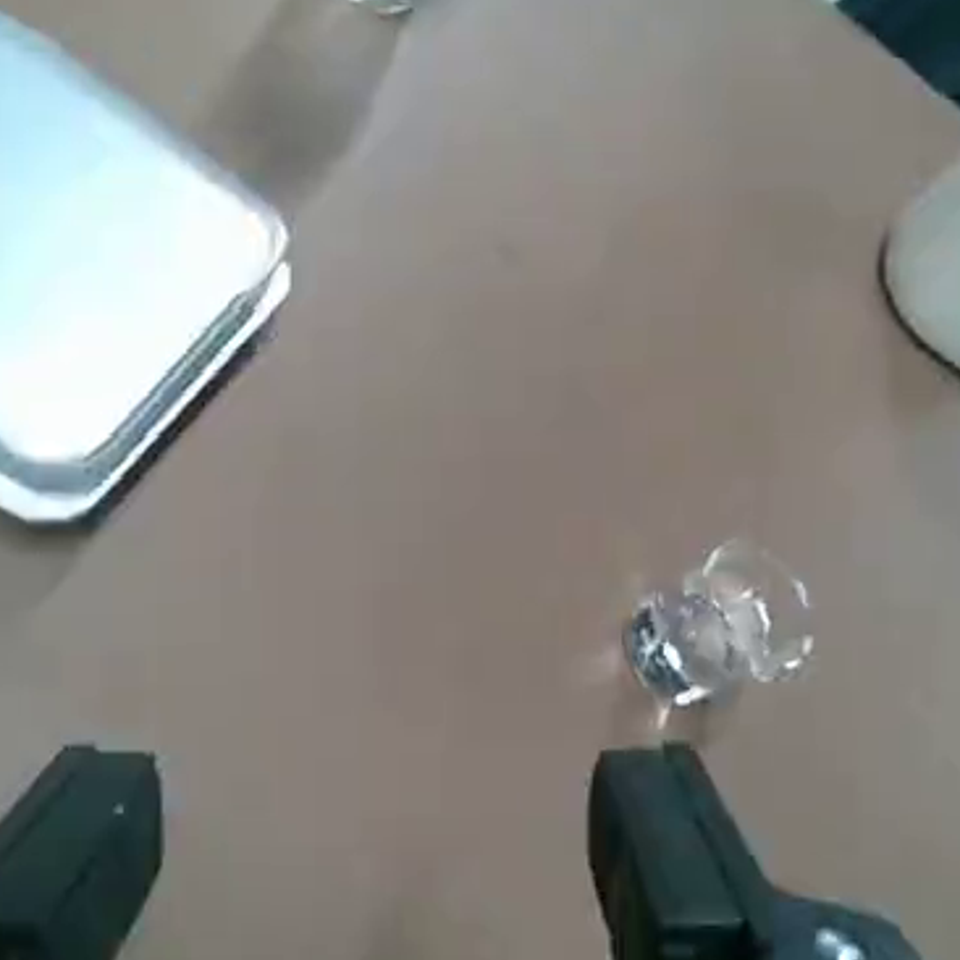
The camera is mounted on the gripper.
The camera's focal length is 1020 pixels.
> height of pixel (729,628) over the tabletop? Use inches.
Measured up from the tabletop, pixel (729,628) is at 1.2 inches.
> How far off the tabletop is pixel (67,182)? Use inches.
Measured up from the tabletop, pixel (67,182) is at 1.3 inches.
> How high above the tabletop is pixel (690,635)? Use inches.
Measured up from the tabletop, pixel (690,635) is at 0.8 inches.
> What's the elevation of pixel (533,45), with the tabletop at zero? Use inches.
Pixel (533,45) is 0.0 inches above the tabletop.
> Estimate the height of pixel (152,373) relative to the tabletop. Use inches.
Pixel (152,373) is 1.2 inches above the tabletop.
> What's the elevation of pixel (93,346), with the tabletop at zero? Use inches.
Measured up from the tabletop, pixel (93,346) is at 1.2 inches.
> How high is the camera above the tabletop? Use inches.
The lens's height over the tabletop is 12.6 inches.
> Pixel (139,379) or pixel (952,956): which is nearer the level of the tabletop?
The one that's lower is pixel (952,956).
